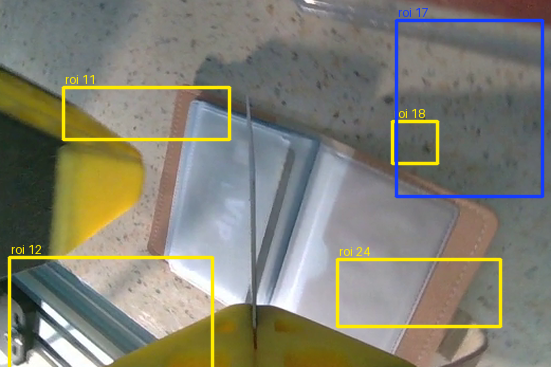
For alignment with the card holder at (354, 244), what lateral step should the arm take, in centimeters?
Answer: right 4.1
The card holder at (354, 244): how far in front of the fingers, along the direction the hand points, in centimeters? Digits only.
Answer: 7.1
